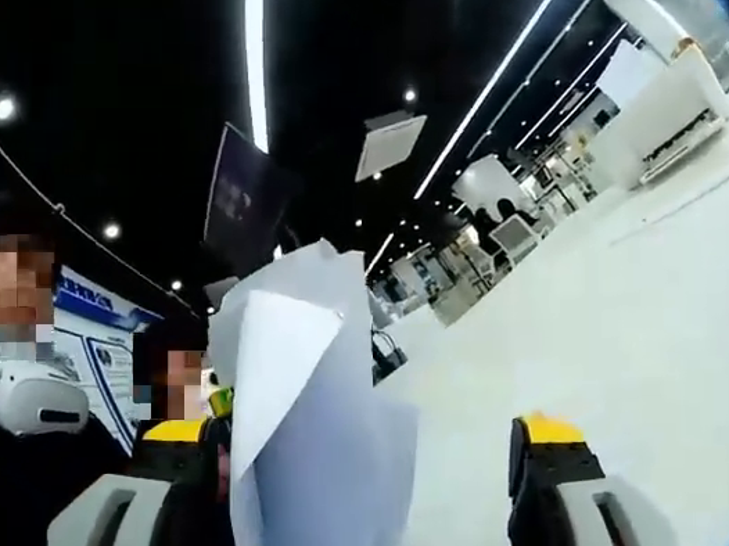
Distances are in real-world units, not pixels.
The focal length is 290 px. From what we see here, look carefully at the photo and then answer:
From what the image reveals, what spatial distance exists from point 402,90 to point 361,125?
665 millimetres

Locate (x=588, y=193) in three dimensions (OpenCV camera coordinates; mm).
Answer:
(3980, -1489, 3942)

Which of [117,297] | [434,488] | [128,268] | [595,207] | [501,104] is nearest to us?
[434,488]

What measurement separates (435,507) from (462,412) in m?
0.122

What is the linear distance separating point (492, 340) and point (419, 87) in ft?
11.671

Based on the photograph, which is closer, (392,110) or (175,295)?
(392,110)

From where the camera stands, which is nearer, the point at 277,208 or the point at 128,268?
the point at 277,208

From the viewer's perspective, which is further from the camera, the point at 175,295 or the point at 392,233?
the point at 392,233

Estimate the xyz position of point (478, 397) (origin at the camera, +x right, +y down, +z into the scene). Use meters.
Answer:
(0.113, 0.120, 0.252)

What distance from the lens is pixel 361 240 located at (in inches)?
220.32

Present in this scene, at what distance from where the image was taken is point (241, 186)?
843 mm

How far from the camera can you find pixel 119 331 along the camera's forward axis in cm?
194.7

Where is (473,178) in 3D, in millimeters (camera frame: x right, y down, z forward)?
(2339, -2074, 5777)

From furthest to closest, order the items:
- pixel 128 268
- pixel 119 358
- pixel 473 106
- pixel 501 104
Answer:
1. pixel 501 104
2. pixel 473 106
3. pixel 128 268
4. pixel 119 358

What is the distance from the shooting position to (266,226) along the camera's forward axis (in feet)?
2.876

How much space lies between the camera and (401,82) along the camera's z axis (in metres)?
2.804

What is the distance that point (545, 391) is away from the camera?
17.5 centimetres

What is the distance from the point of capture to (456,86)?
325.6cm

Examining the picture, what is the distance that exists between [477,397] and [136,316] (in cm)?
345.2

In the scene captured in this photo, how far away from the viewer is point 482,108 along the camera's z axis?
13.447ft

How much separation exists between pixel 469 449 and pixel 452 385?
15.4cm

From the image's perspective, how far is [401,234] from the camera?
5.495 meters

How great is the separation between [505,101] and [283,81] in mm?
4086
